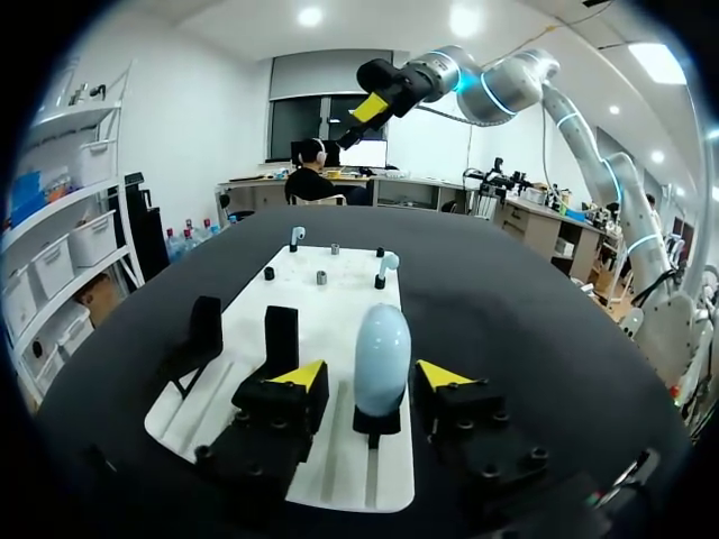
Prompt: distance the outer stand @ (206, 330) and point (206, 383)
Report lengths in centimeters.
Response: 3.6

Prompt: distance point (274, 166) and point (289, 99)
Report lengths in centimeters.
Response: 97.2

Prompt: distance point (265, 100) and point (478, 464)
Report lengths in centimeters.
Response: 347.7

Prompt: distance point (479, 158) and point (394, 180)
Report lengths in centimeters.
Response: 121.6

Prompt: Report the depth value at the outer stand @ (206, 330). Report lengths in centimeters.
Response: 12.7

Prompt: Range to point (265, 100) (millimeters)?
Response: 2237

